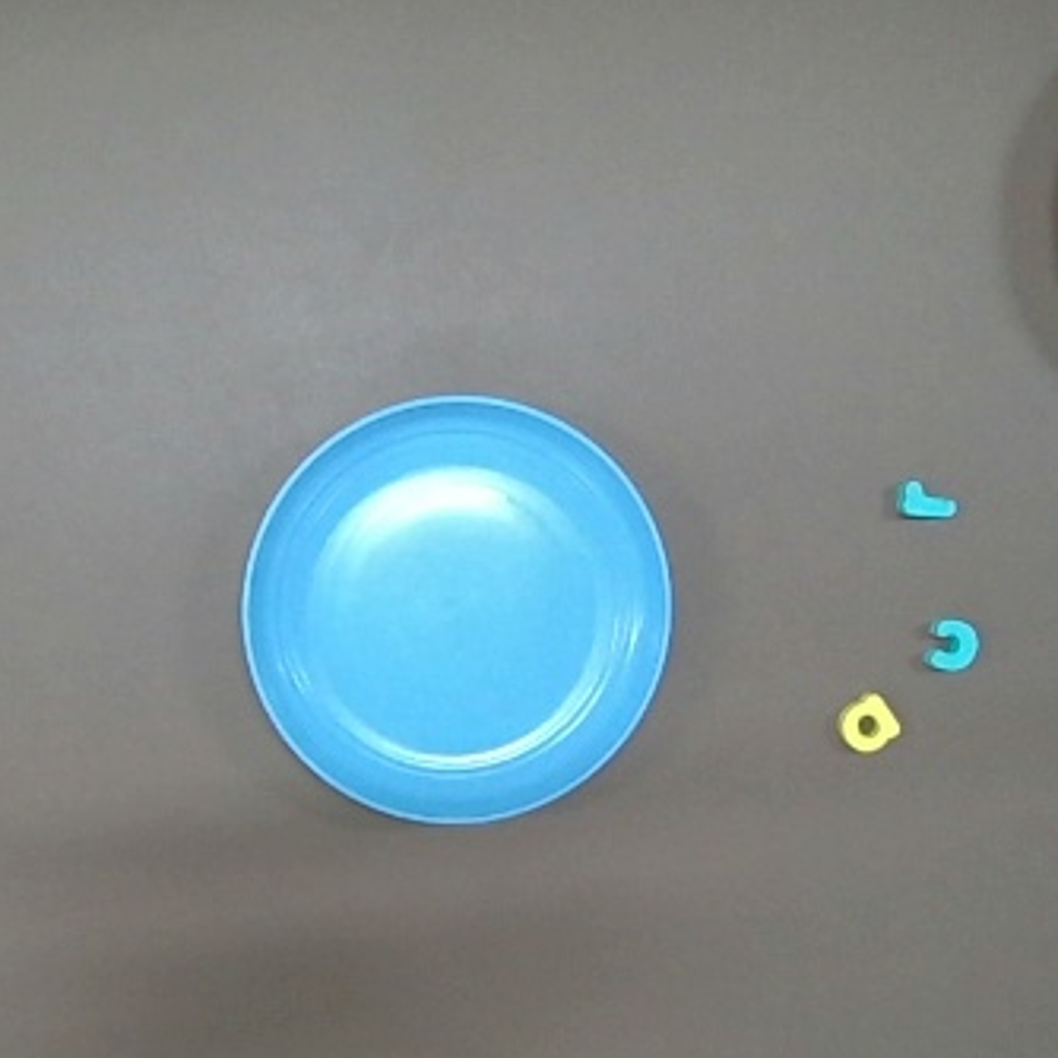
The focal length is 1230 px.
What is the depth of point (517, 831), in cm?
60.3
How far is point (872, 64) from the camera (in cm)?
56.1
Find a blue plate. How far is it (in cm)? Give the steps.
Pixel: (454, 606)
Endpoints: (305, 761), (610, 457)
Apparent span = sqrt((610 - 305)**2 + (761 - 457)**2) = 431 px
True span ~ 19.8 cm
Depth = focal length * true span / apparent span = 1230 * 19.8 / 431 = 56.5 cm
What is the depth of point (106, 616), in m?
0.59
